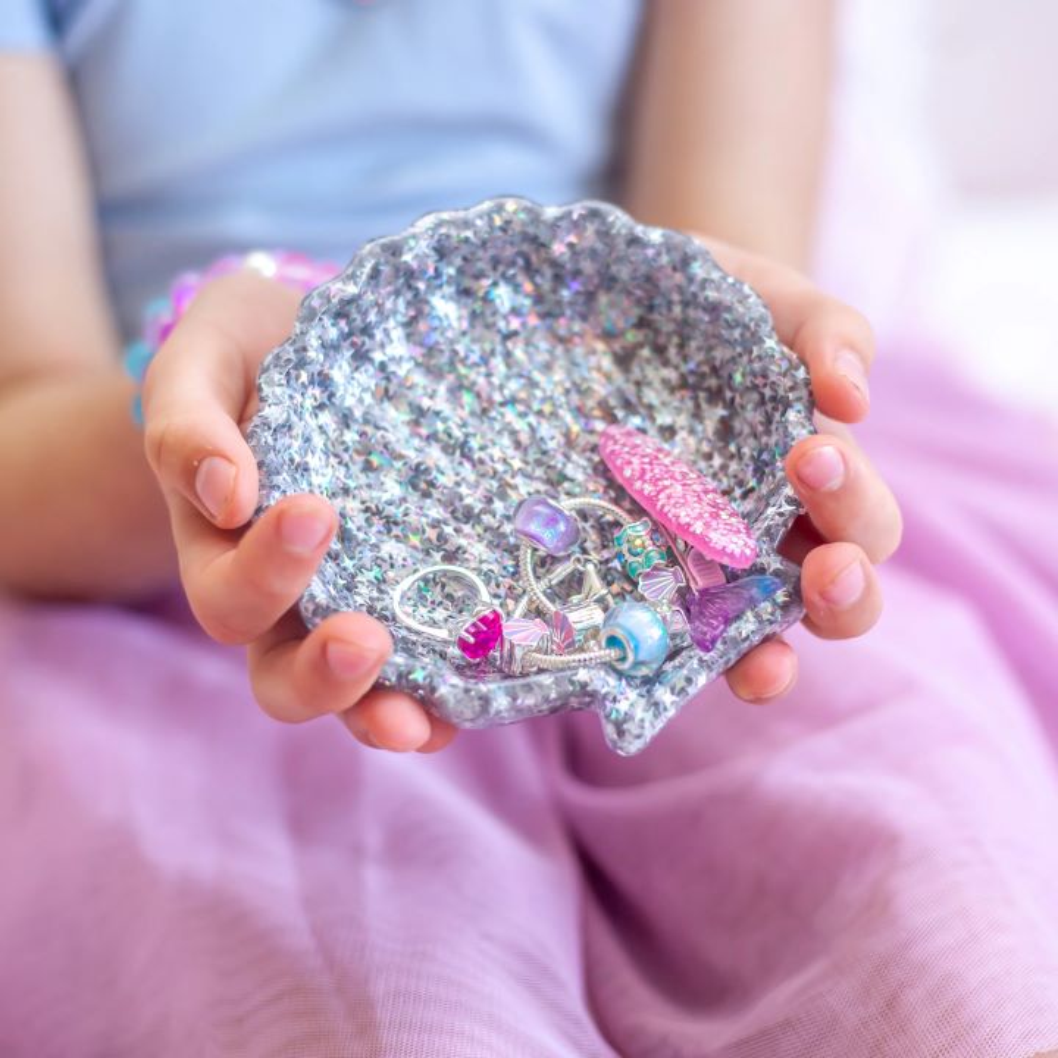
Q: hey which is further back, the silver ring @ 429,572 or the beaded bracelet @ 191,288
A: The beaded bracelet is the more distant one.
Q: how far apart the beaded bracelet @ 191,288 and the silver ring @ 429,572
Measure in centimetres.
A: Approximately 11.6 centimeters.
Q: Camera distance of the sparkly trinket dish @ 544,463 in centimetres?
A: That's 39.3 centimeters.
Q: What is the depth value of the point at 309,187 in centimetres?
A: Approximately 53.1 centimeters.
